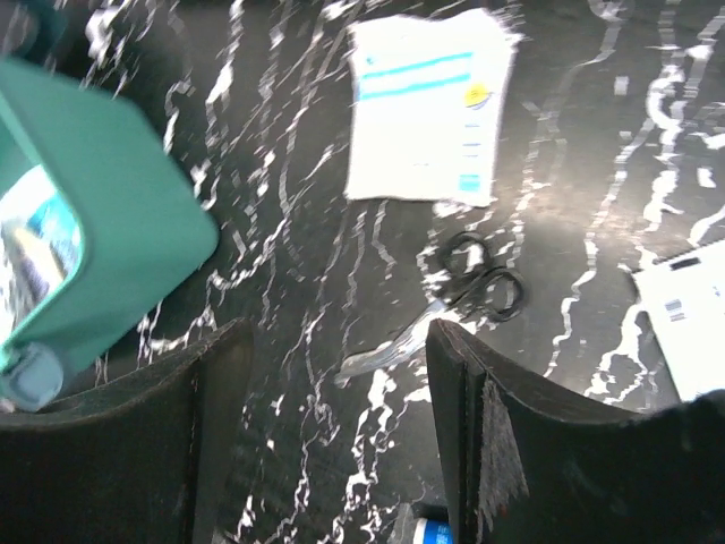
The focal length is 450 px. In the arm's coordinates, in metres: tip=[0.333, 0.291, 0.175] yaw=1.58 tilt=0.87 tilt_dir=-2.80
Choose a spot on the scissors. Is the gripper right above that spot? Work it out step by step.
Scissors: pixel (465, 294)
Going straight down, the gripper lands at: (429, 286)
Error right in the image ≈ 0.024 m
Error up in the image ≈ -0.004 m
Image right, in the arm's axes = (cos(yaw), sin(yaw)) = (cos(1.58), sin(1.58)) = (-0.009, 1.000)
Image up, in the arm's axes = (-sin(yaw), cos(yaw)) = (-1.000, -0.009)
Move = error right × image right + error up × image up = 0.024 × (-0.009, 1.000) + (-0.004) × (-1.000, -0.009) = (0.004, 0.024) m
New position = tip + move = (0.333, 0.291) + (0.004, 0.024) = (0.337, 0.315) m
Distance to move = √(0.004² + 0.024²) = 0.024 m
Lined up (within 0.02 m)? 0.024 ≥ 0.02, so no
